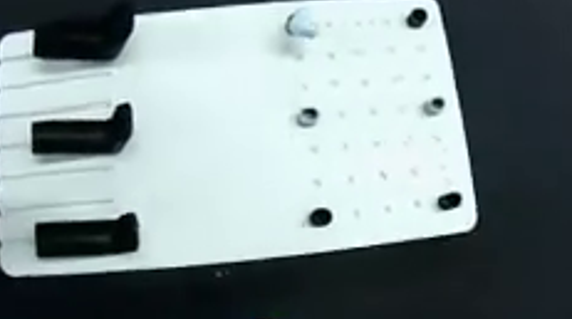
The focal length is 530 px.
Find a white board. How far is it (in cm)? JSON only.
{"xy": [234, 159], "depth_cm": 30.8}
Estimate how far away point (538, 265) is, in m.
0.315
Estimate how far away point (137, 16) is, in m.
0.321
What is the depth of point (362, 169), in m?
0.312
